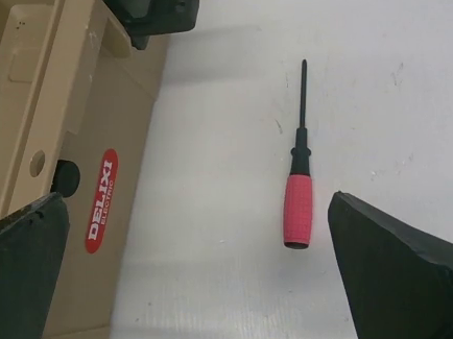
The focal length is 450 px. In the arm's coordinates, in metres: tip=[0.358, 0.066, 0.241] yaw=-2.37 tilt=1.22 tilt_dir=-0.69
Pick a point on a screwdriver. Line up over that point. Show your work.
Screwdriver: at (299, 187)
Where the gripper would land: (280, 253)
Gap right in the image ≈ 0.020 m
Gap up in the image ≈ 0.048 m
Image right, in the arm's axes = (cos(yaw), sin(yaw)) = (cos(-2.37), sin(-2.37)) = (-0.717, -0.697)
Image up, in the arm's axes = (-sin(yaw), cos(yaw)) = (0.697, -0.717)
Move = gap right × image right + gap up × image up = 0.020 × (-0.717, -0.697) + 0.048 × (0.697, -0.717) = (0.019, -0.048) m
New position = tip + move = (0.358, 0.066) + (0.019, -0.048) = (0.377, 0.018) m
Distance to move = √(0.019² + (-0.048)²) = 0.052 m
Lined up before the move (within 0.02 m)? 0.052 ≥ 0.02, so no
